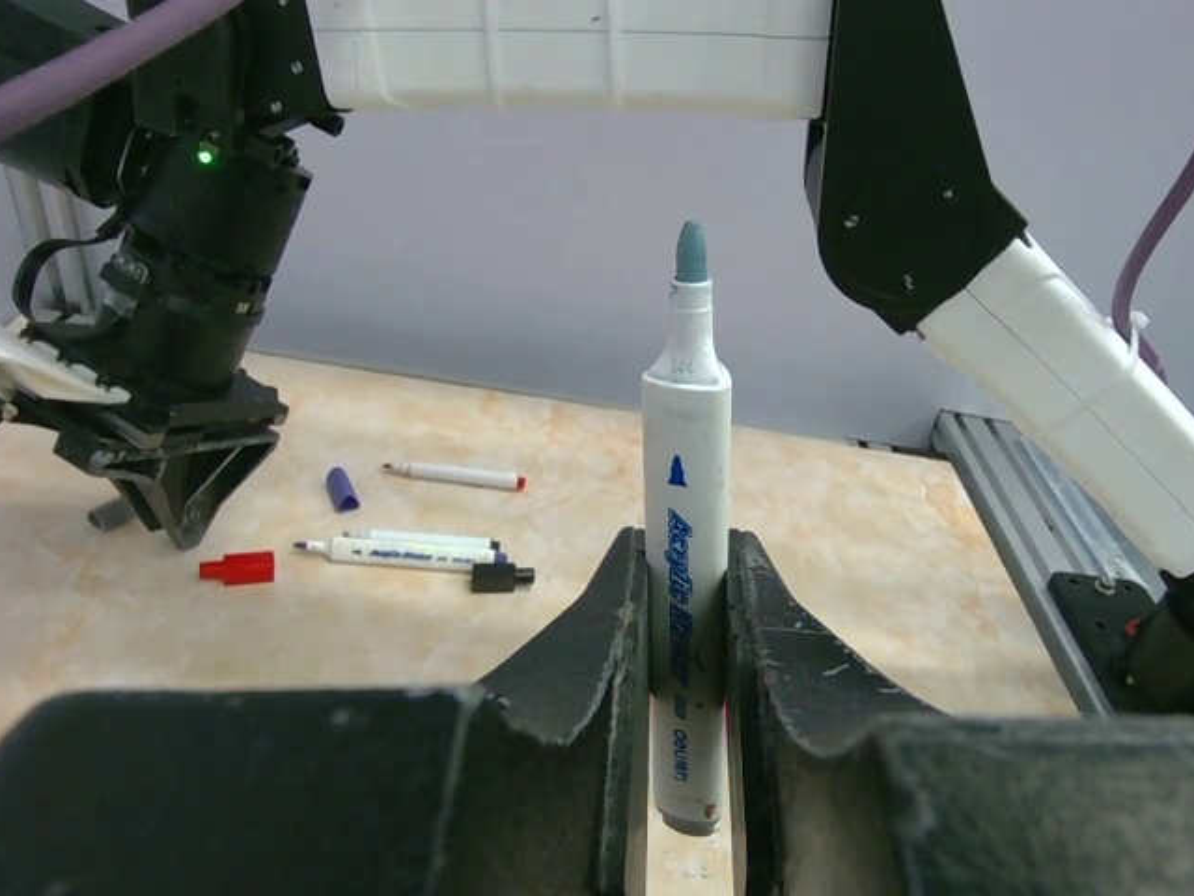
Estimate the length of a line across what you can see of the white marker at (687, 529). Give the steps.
Physical size ≈ 1.2 cm
Edge pixels: (646, 529), (728, 529)
Size in the image = 728 − 646 = 82 px
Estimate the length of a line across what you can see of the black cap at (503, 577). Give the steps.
Physical size ≈ 3.4 cm
Edge pixels: (471, 577), (534, 577)
Size in the image = 534 − 471 = 63 px
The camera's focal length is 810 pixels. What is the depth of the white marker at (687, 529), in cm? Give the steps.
Depth = focal length × physical size / size in the image = 810 × 1.2 / 82 = 11.9 cm
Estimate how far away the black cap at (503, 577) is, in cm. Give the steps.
Depth = focal length × physical size / size in the image = 810 × 3.4 / 63 = 43.7 cm
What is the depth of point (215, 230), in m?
0.32
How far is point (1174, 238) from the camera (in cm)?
64.3
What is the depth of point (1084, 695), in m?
0.46
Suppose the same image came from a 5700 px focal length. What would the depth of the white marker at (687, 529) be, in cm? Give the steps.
Depth = focal length × physical size / size in the image = 5700 × 1.2 / 82 = 83.4 cm
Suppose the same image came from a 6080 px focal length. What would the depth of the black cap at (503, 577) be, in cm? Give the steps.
Depth = focal length × physical size / size in the image = 6080 × 3.4 / 63 = 328.1 cm
